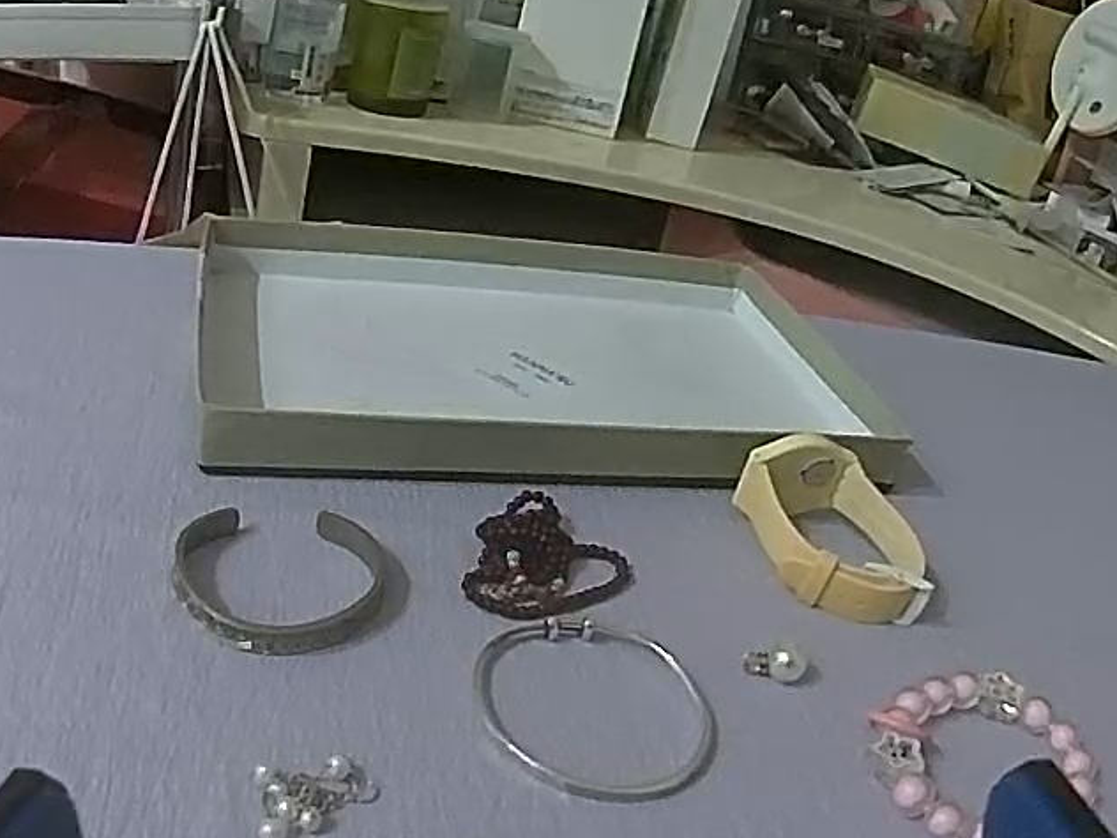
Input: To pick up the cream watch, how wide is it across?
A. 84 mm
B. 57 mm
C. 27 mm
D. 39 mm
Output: A. 84 mm
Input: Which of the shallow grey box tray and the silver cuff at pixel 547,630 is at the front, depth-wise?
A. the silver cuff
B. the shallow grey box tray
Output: A. the silver cuff
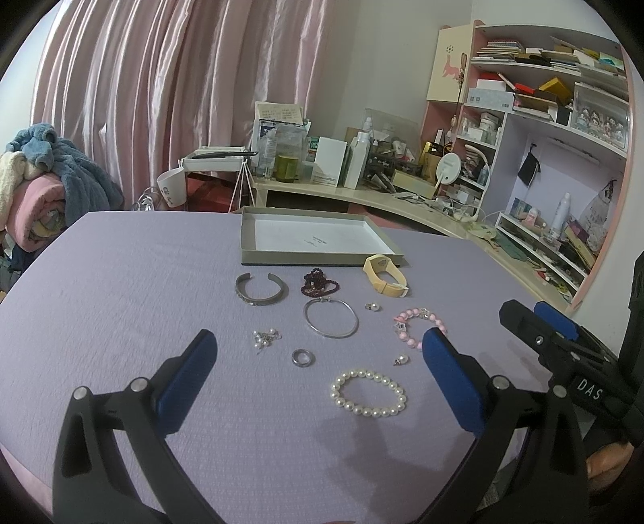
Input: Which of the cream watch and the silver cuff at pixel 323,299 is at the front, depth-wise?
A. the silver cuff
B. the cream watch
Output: A. the silver cuff
